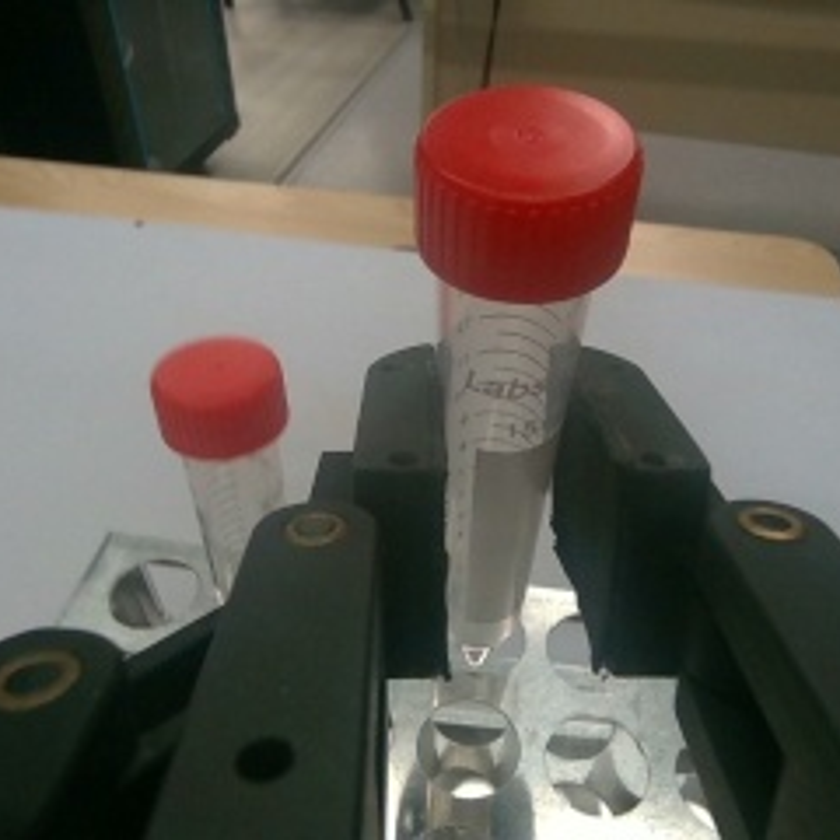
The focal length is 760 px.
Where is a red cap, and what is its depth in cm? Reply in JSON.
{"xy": [530, 162], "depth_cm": 6.3}
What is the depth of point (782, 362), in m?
0.35
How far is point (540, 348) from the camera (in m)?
0.08
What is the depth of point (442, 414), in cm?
8.7
